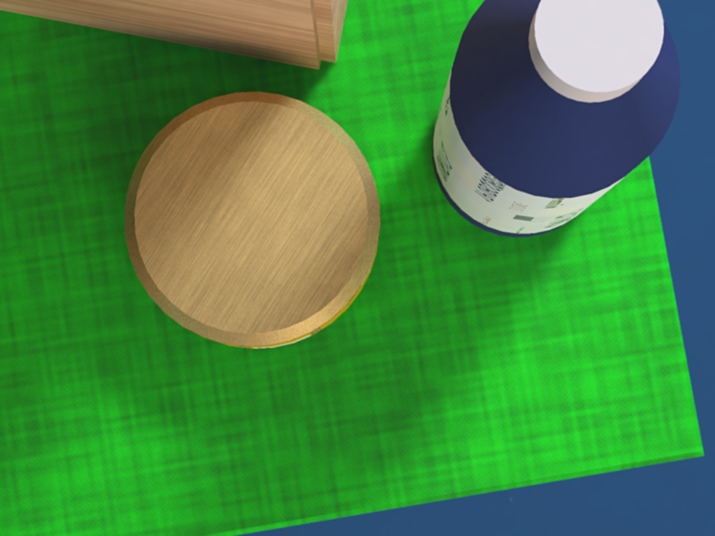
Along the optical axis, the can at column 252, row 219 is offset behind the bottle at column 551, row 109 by 0.13 m.
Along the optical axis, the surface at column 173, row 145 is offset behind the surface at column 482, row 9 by 0.10 m.
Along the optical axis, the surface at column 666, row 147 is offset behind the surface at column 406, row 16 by 0.73 m.
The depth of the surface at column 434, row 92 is 0.56 m.
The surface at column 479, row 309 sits 0.55 m from the camera.
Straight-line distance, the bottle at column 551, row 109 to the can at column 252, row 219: 0.15 m.
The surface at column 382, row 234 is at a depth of 0.56 m.
